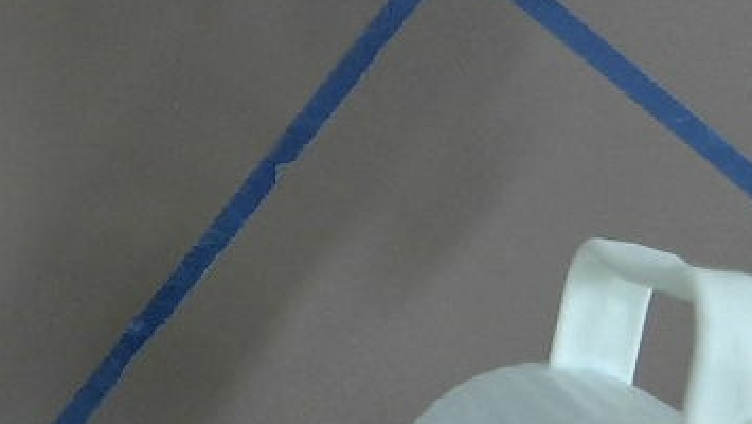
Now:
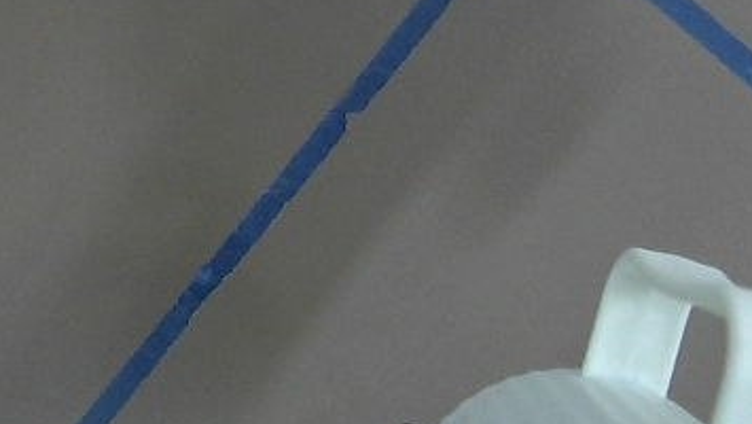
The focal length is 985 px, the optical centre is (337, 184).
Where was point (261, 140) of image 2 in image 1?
[191, 192]
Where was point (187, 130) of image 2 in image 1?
[116, 182]
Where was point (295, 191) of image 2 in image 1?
[226, 242]
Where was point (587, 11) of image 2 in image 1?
[513, 62]
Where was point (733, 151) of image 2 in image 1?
[661, 198]
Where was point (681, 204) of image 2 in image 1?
hidden
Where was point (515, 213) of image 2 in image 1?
[447, 261]
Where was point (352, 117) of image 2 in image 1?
[282, 168]
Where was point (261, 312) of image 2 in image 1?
[194, 362]
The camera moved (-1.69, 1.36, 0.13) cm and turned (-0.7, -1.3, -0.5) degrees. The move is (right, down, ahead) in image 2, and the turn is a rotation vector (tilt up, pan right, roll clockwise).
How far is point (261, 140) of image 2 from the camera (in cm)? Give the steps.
In image 1: (191, 192)
Lens distortion: small
With the camera's turn undone = (191, 192) rotated by (0.7, 1.3, 0.5) degrees = (214, 179)
Shift in x = 214 - 261 = -47 px
Pixels from centre = 214 - 337 = -123 px
Depth = (focal length · move right - pixels from centre · move ahead) / shift = (985 · (-1.69) - (-123) · 0.13) / (-47) = (-1664.65 - (-15.99)) / (-47) = -1648.66 / (-47) = 35.1 cm
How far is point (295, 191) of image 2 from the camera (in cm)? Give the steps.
In image 1: (226, 242)
Lens distortion: small
With the camera's turn undone = (226, 242) rotated by (0.7, 1.3, 0.5) degrees = (248, 229)
Shift in x = 248 - 295 = -47 px
Pixels from centre = 248 - 337 = -89 px
Depth = (focal length · move right - pixels from centre · move ahead) / shift = (985 · (-1.69) - (-89) · 0.13) / (-47) = (-1664.65 - (-11.57)) / (-47) = -1653.08 / (-47) = 35.2 cm
